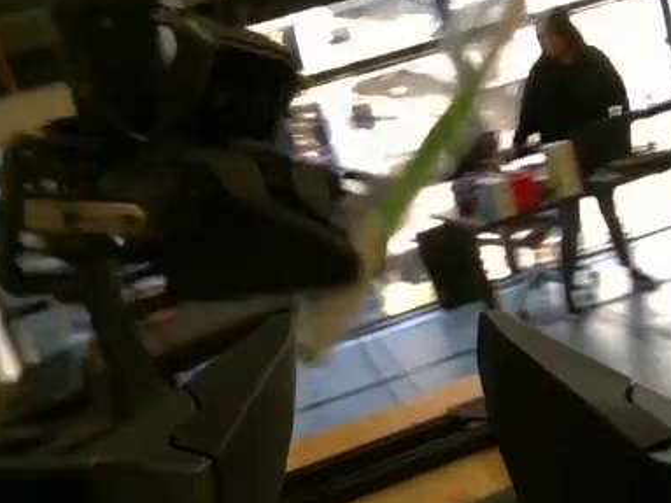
Q: depth of the point at x=347, y=76
I need it in m. A rough figure will do. Tell me briefly.
A: Around 3.63 m.
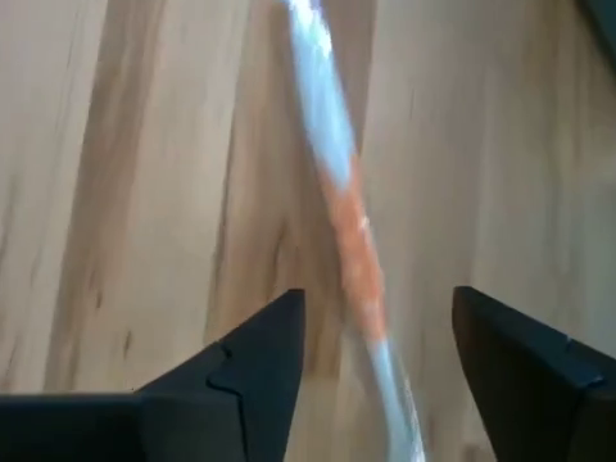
Q: depth of the point at x=520, y=288
I need it in m. A rough figure will do. Tell me briefly.
A: Around 0.14 m.
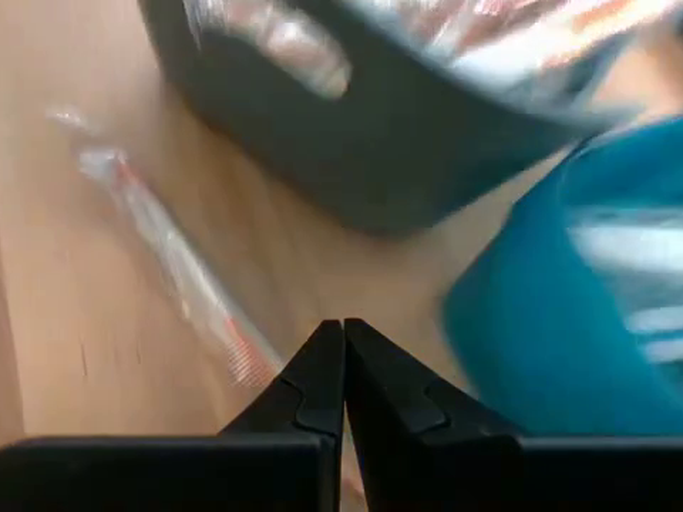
Q: depth of the point at x=611, y=222
I need it in m. A rough figure will do. Tell me briefly.
A: Around 0.12 m.
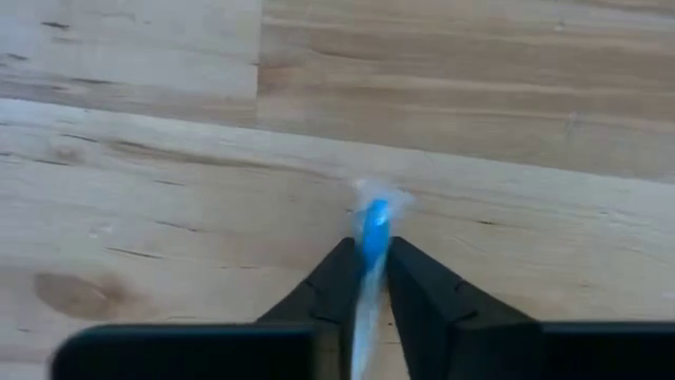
Q: depth of the point at x=268, y=259
I need it in m. A rough figure will do. Tell me briefly.
A: Around 0.11 m.
